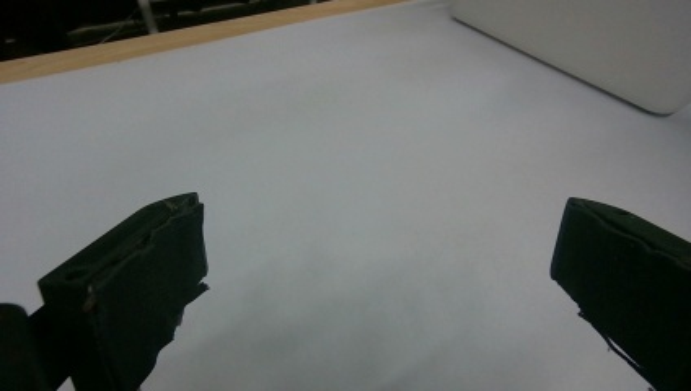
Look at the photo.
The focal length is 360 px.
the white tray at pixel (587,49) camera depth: 33cm.
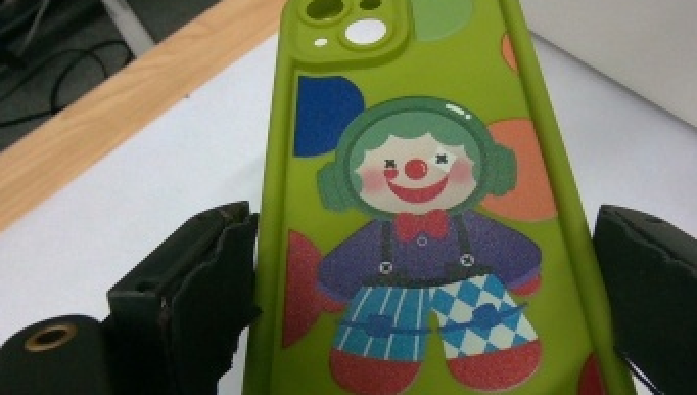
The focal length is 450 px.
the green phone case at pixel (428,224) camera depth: 9cm.
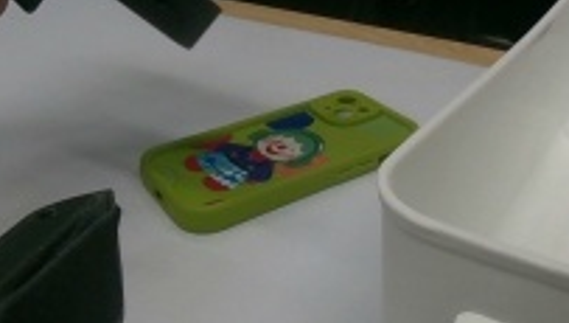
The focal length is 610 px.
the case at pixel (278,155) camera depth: 33cm.
